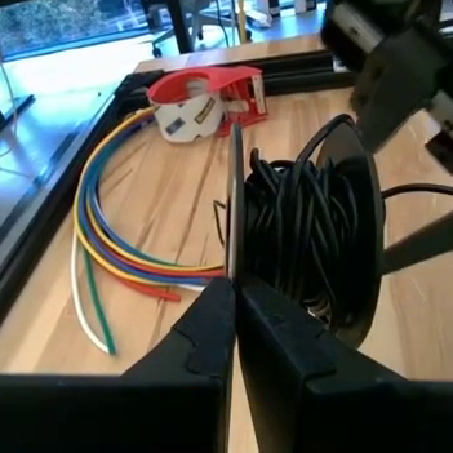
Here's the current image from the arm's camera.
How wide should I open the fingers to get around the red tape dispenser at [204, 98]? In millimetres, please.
Approximately 80 millimetres
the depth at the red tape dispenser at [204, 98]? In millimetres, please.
Approximately 462 millimetres
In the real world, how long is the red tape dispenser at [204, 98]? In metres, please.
Approximately 0.125 metres
